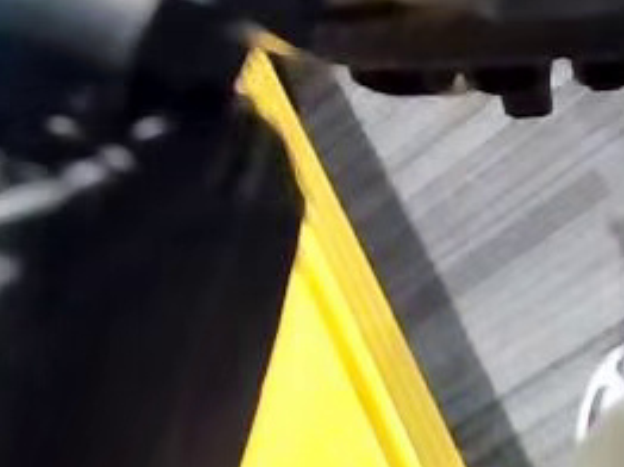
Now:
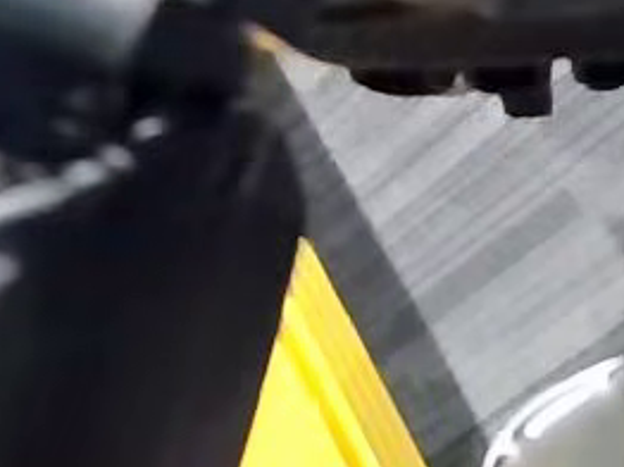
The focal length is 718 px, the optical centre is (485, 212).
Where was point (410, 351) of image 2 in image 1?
[432, 324]
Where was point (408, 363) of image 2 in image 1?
[430, 336]
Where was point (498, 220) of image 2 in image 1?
[528, 197]
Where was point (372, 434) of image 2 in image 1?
[396, 401]
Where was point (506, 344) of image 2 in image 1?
[529, 321]
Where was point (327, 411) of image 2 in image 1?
[352, 375]
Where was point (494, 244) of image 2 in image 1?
[522, 221]
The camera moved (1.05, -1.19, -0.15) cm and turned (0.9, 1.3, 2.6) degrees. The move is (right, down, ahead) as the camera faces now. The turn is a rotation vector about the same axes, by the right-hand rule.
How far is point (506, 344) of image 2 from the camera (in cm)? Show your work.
Match in image 1: (529, 321)
Lens distortion: small
With the camera's turn undone = (529, 321) rotated by (-0.9, -1.3, -2.6) degrees = (518, 331)
Parallax in y = 331 - 344 = -13 px
Pixels from centre = 331 - 212 = 119 px
Depth = (focal length * move down - pixels from centre * move ahead) / parallax = (718 * (-1.19) - 119 * (-0.15)) / (-13) = (-854.42 - (-17.85)) / (-13) = -836.57 / (-13) = 64.4 cm
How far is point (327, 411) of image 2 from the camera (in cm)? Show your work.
Match in image 1: (352, 375)
Lens distortion: small
With the camera's turn undone = (352, 375) rotated by (-0.9, -1.3, -2.6) degrees = (342, 394)
Parallax in y = 394 - 411 = -17 px
Pixels from centre = 394 - 212 = 182 px
Depth = (focal length * move down - pixels from centre * move ahead) / parallax = (718 * (-1.19) - 182 * (-0.15)) / (-17) = (-854.42 - (-27.3)) / (-17) = -827.12 / (-17) = 48.7 cm
